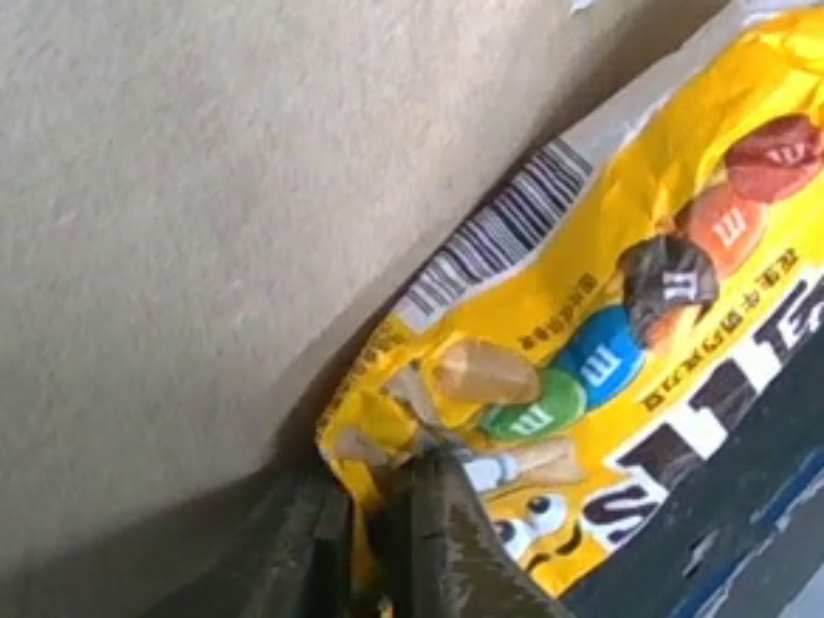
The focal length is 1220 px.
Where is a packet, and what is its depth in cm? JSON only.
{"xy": [577, 351], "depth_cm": 14.0}
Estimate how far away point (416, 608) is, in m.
0.09
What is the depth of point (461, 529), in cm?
11.5
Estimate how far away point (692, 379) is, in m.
0.15
